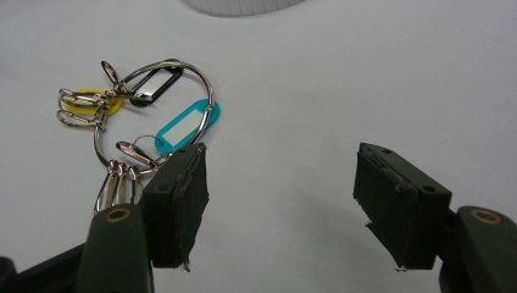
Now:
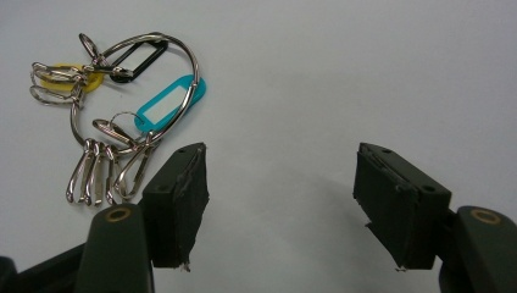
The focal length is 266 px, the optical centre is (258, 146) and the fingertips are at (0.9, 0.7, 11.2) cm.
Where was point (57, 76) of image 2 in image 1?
[81, 101]
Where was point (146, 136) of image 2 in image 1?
[166, 157]
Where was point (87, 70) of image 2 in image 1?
[109, 95]
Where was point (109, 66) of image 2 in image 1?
[129, 91]
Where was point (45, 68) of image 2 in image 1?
[71, 94]
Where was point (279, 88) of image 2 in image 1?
[289, 109]
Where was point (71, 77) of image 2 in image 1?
[94, 102]
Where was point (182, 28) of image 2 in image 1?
[196, 55]
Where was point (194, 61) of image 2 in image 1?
[209, 85]
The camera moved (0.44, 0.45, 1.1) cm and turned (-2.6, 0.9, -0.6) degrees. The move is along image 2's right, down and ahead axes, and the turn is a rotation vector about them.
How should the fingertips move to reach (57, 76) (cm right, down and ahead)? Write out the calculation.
Match in image 1: (81, 101)
Lens distortion: small
Corrected for the turn = (81, 101) rotated by (2.6, -0.9, 0.6) degrees = (74, 86)
Disparity in x = 74 - 57 = 17 px
Pixels from centre = 74 - 258 = -184 px
Depth = (focal length × move right - pixels from centre × move ahead) / disparity = (266 × 0.44 - (-184) × 1.1) / 17 = (117.04 - (-202.4)) / 17 = 319.44 / 17 = 18.8 cm
Right of the camera = (x - centre x) × depth / focal length = (57 - 258) × 18.8 / 266 = -14.2 cm
Down from the camera = (y - centre y) × depth / focal length = (76 - 146) × 18.8 / 266 = -4.9 cm
From the fingertips = (right, down, depth) - fingertips = (-14.2, -4.9, 18.8) - (0.9, 0.7, 11.2) = (-15.1, -5.6, 7.6) cm
Between the fingers? no
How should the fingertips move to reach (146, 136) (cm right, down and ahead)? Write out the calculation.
Match in image 1: (166, 157)
Lens distortion: small
Corrected for the turn = (166, 157) rotated by (2.6, -0.9, 0.6) degrees = (161, 144)
Disparity in x = 161 - 146 = 15 px
Pixels from centre = 161 - 258 = -97 px
Depth = (focal length × move right - pixels from centre × move ahead) / disparity = (266 × 0.44 - (-97) × 1.1) / 15 = (117.04 - (-106.7)) / 15 = 223.74 / 15 = 14.9 cm
Right of the camera = (x - centre x) × depth / focal length = (146 - 258) × 14.9 / 266 = -6.3 cm
Down from the camera = (y - centre y) × depth / focal length = (136 - 146) × 14.9 / 266 = -0.6 cm
From the fingertips = (right, down, depth) - fingertips = (-6.3, -0.6, 14.9) - (0.9, 0.7, 11.2) = (-7.2, -1.3, 3.7) cm
Between the fingers? no
